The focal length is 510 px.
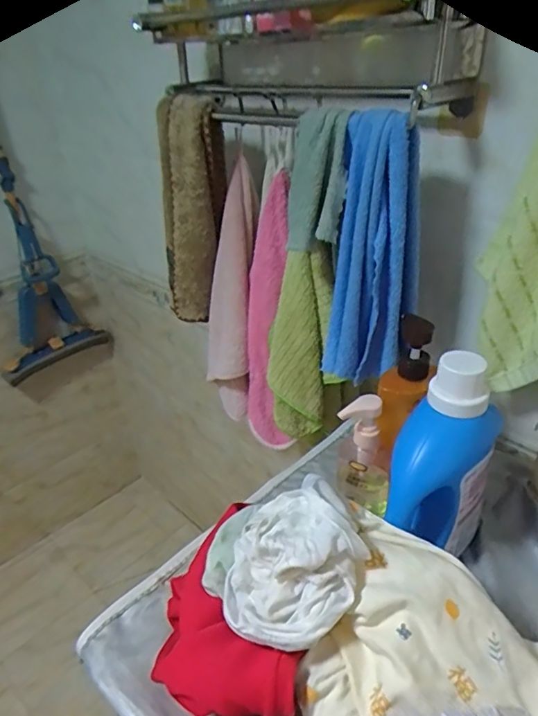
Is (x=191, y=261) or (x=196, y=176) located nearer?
(x=196, y=176)

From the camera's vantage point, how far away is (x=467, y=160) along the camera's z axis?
64.9 cm

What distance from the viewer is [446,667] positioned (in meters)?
0.42

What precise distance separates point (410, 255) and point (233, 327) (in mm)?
389

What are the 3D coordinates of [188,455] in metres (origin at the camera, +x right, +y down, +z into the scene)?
(-0.283, 0.344, 1.784)

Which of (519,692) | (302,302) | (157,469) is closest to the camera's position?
(519,692)

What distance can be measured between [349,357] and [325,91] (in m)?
0.37

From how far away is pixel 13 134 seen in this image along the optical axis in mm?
1192

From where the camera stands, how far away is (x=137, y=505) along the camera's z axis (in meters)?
1.95

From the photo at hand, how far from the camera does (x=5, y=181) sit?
4.017 ft

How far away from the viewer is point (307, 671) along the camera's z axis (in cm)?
44.8

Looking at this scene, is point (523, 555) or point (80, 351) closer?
point (523, 555)

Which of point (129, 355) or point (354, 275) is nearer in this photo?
point (354, 275)

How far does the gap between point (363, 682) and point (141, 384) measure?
139.2 cm

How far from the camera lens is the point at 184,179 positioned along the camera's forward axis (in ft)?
2.68

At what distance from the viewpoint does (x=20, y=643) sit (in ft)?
4.90

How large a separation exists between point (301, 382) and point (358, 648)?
434 millimetres

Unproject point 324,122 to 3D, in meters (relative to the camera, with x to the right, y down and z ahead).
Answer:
(0.067, -0.282, 0.605)

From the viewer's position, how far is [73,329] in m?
1.60

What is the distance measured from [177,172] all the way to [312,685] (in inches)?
28.59

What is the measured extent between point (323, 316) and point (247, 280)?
18.6cm

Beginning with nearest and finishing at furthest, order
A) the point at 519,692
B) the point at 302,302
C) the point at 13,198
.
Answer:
the point at 519,692, the point at 302,302, the point at 13,198

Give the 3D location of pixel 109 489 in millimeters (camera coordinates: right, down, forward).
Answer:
(-606, 498, 1916)
